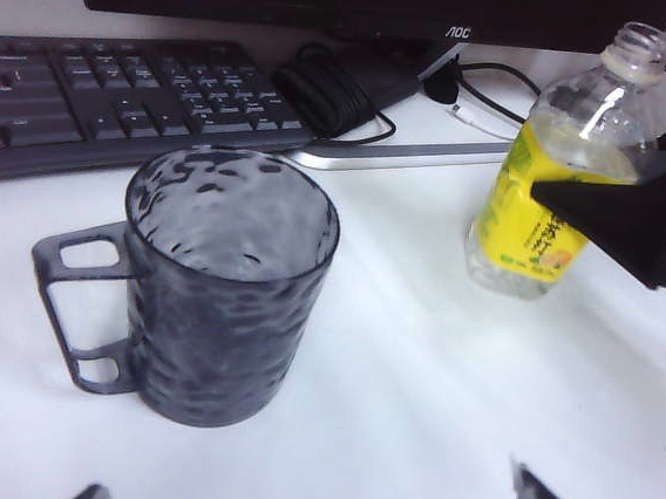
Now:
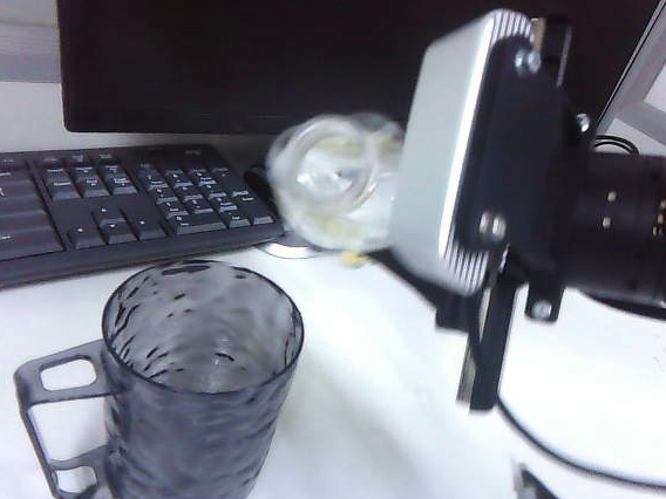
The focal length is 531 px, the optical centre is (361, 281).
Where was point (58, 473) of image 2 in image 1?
[79, 362]
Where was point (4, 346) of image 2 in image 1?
[22, 235]
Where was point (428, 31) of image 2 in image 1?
out of view
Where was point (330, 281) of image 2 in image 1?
[358, 195]
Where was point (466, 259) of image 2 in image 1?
moved
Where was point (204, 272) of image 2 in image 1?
[233, 162]
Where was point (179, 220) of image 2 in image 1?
[204, 118]
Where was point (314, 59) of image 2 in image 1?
out of view
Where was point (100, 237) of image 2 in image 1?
[121, 129]
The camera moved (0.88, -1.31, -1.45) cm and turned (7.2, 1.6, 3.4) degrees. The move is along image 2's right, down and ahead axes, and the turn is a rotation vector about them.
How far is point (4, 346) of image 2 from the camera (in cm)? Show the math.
Match in image 1: (22, 235)
Lens distortion: small
With the camera's turn undone = (22, 235) rotated by (-7.2, -1.6, -3.4) degrees = (1, 323)
Disparity in y = 323 − 346 = -23 px
Pixels from centre = 323 − 281 = 42 px
Depth = (focal length × move down − pixels from centre × move ahead) ÷ disparity = (531 × (-1.31) − 42 × (-1.45)) ÷ (-23) = (-695.61 − (-60.9)) ÷ (-23) = -634.71 ÷ (-23) = 27.6 cm
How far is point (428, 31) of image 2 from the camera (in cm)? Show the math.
Match in image 1: out of view, so can't triangulate
Depth by eye ≈ 40.8 cm
